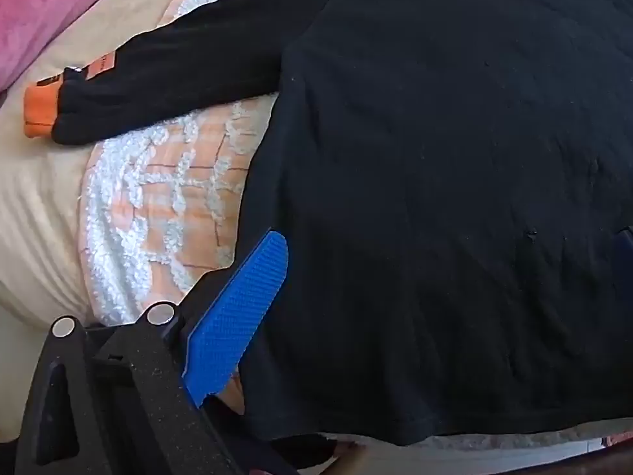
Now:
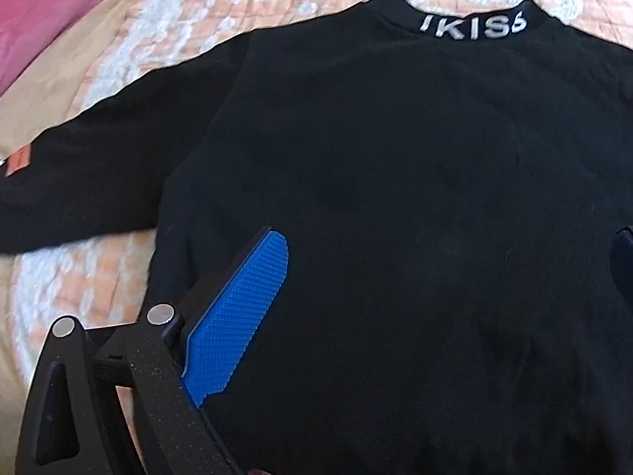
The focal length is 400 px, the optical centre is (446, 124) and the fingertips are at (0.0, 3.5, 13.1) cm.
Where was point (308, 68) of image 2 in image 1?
out of view
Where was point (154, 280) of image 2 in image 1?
[272, 130]
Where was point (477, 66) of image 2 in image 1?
out of view
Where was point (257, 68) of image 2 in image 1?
out of view
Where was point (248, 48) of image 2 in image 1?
out of view
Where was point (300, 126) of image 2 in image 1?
[401, 14]
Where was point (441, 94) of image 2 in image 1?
out of view
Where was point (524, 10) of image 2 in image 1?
out of view
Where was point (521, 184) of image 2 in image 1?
[575, 58]
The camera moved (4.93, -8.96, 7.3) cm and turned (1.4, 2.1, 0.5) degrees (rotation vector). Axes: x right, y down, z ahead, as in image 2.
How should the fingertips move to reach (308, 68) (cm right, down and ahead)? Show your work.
In image 1: out of view, so can't triangulate
Depth ≈ 29.3 cm
Right of the camera ≈ -10.6 cm
Down from the camera ≈ -4.3 cm
Offset = (right, down, depth) − fingertips = (-10.6, -4.3, 29.3) − (0.0, 3.5, 13.1) = (-10.6, -7.8, 16.2) cm
Between the fingers? no
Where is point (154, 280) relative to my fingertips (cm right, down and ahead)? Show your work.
In image 1: (272, 130)
Lens distortion: too large to triangulate
Depth ≈ 17.5 cm
Right of the camera ≈ -17.1 cm
Down from the camera ≈ 9.2 cm
Offset = (right, down, depth) − fingertips = (-17.1, 9.2, 17.5) − (0.0, 3.5, 13.1) = (-17.1, 5.7, 4.4) cm
Between the fingers? no
